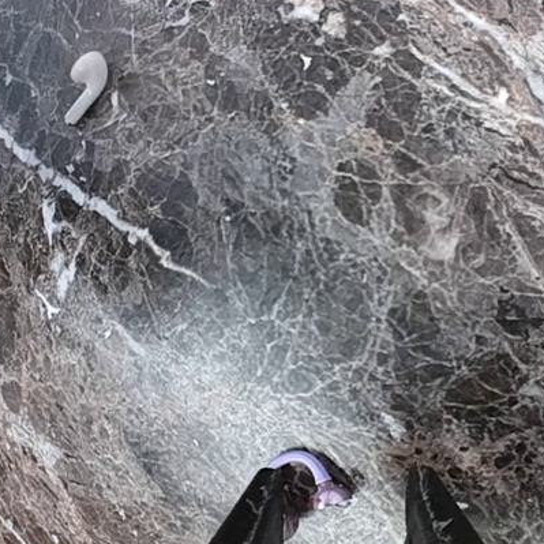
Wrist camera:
end effector tip to the white earbud located at column 90, row 67 distance:
17.2 cm
